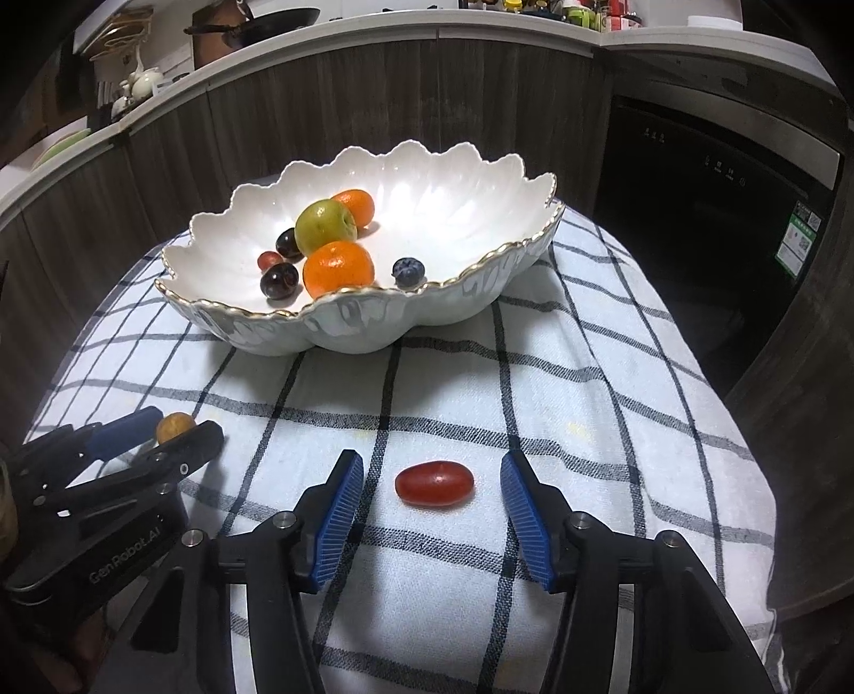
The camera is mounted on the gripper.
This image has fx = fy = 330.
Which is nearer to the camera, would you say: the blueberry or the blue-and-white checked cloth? The blue-and-white checked cloth
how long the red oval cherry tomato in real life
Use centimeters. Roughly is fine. 3 cm
